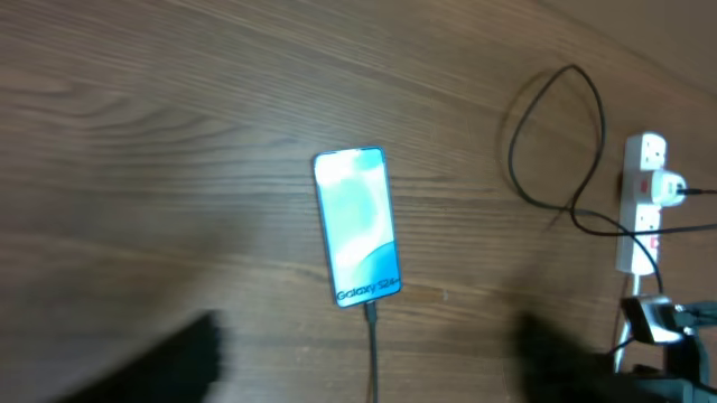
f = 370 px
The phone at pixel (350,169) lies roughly 11 inches from the fingertips.
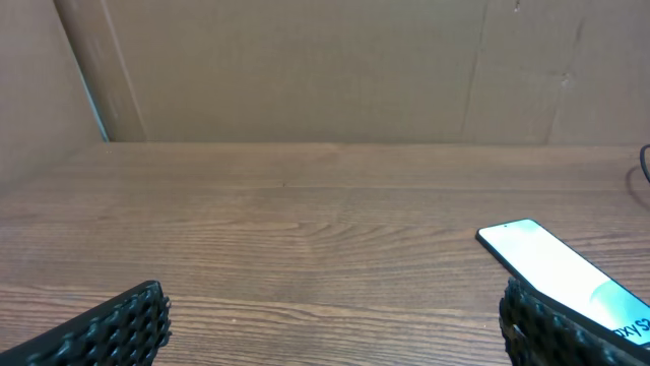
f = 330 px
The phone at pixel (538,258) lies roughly 13 inches from the fingertips.
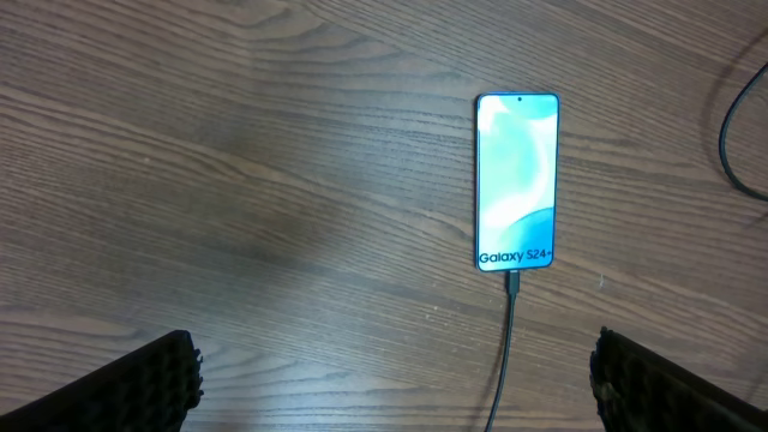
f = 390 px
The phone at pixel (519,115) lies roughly 12 inches from the fingertips.
